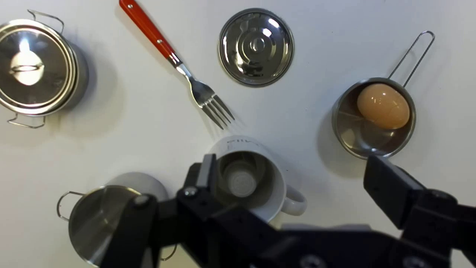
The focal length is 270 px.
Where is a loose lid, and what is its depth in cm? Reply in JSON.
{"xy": [256, 47], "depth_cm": 32.9}
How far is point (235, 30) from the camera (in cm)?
32.7
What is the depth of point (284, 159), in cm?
34.9
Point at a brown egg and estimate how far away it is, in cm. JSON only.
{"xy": [385, 106], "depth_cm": 31.1}
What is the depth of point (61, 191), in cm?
34.9
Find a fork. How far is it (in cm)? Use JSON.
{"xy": [173, 59], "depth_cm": 32.5}
